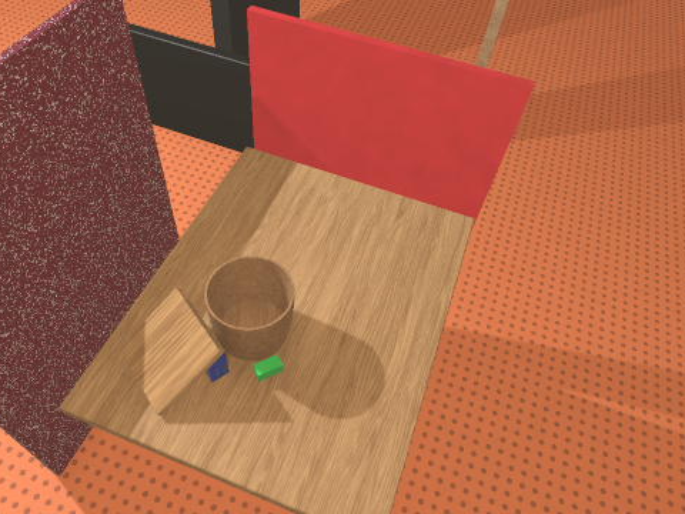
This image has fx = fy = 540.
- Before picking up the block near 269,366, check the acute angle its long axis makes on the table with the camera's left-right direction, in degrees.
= 29
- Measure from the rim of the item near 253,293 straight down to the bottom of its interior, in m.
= 0.123
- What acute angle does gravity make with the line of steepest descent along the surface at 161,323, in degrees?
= 55
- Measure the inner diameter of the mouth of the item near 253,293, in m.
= 0.143
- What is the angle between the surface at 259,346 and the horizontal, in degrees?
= 86
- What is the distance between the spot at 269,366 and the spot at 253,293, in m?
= 0.158
